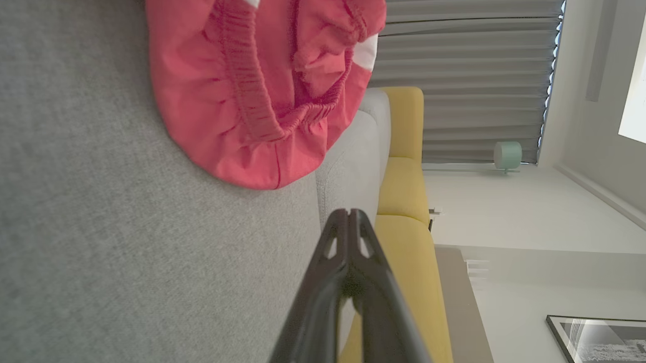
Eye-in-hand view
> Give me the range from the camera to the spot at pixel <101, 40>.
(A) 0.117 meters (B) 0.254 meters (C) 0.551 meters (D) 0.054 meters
(A)
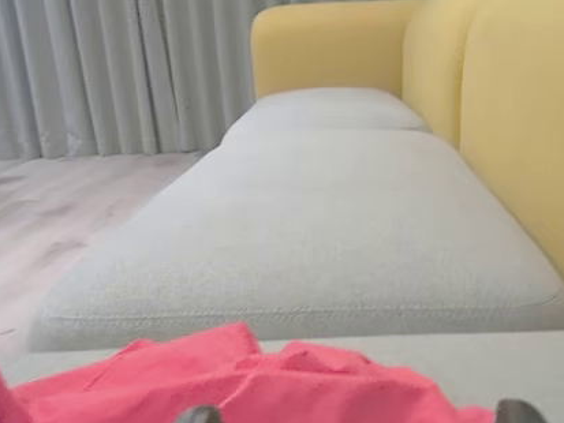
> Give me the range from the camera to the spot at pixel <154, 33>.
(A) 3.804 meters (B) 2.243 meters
(A)
